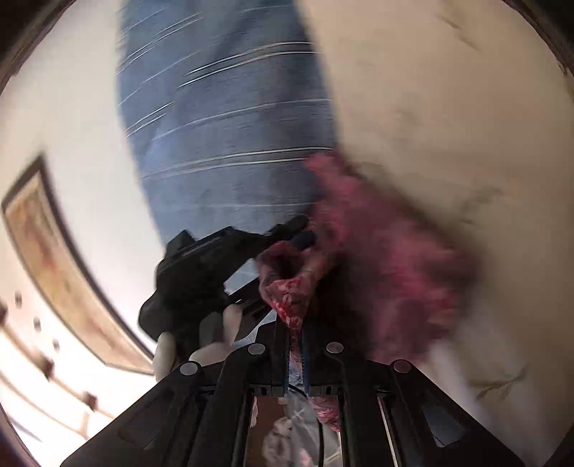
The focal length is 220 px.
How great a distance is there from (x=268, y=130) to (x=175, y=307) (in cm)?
26.6

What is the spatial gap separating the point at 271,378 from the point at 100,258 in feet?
3.050

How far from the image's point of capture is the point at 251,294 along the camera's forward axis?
185 mm

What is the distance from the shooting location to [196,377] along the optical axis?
64 mm

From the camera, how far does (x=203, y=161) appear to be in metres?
0.352

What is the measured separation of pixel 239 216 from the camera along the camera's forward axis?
0.388 meters

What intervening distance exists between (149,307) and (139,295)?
2.516 ft

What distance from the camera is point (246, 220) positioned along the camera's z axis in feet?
1.273

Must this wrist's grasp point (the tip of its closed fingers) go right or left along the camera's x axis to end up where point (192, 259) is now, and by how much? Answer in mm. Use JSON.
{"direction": "left", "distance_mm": 70}

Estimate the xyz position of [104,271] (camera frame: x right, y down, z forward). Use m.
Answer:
(-0.759, 0.112, 0.666)

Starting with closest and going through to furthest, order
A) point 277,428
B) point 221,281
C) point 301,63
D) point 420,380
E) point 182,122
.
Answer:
point 420,380
point 221,281
point 301,63
point 182,122
point 277,428

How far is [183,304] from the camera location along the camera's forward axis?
0.153 m

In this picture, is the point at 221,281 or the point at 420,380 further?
the point at 221,281

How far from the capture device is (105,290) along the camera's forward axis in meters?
0.723

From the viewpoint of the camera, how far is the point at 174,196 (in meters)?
0.414

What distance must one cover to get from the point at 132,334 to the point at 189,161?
3.450ft

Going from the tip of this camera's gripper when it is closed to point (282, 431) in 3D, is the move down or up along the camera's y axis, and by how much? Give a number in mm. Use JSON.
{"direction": "down", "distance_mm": 638}

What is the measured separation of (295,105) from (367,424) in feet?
1.086

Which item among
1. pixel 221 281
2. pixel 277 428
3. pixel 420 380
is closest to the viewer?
pixel 420 380

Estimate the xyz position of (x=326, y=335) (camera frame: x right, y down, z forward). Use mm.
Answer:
(16, 41, 91)

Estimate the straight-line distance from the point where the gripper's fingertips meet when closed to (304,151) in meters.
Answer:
0.240

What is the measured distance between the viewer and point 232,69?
24.9cm

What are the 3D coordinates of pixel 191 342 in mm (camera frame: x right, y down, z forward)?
(-79, 80, 152)

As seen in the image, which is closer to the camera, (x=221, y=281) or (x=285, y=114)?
(x=221, y=281)

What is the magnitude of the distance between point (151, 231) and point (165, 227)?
0.513ft

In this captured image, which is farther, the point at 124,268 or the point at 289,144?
the point at 124,268

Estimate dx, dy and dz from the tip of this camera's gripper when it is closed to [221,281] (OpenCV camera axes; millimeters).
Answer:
(-54, -7, 35)
